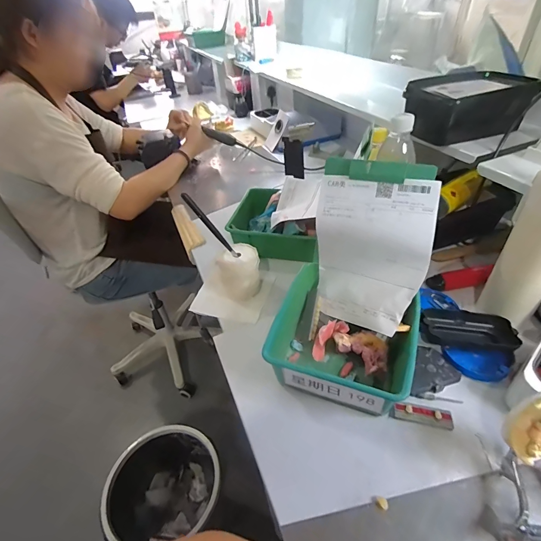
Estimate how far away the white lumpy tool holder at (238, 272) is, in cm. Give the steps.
Endpoints: (239, 243), (239, 302)
Physical span ≈ 9.5 cm
Apparent span = 302 - 243 = 59 px
Focal length ≈ 330 px
Depth = focal length * physical span / apparent span = 330 * 9.5 / 59 = 53.1 cm
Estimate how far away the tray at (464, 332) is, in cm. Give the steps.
Endpoints: (419, 327), (520, 339)
Physical span ≈ 13.4 cm
Apparent span = sqrt((520 - 419)^2 + (339 - 327)^2) = 102 px
Depth = focal length * physical span / apparent span = 330 * 13.4 / 102 = 43.4 cm
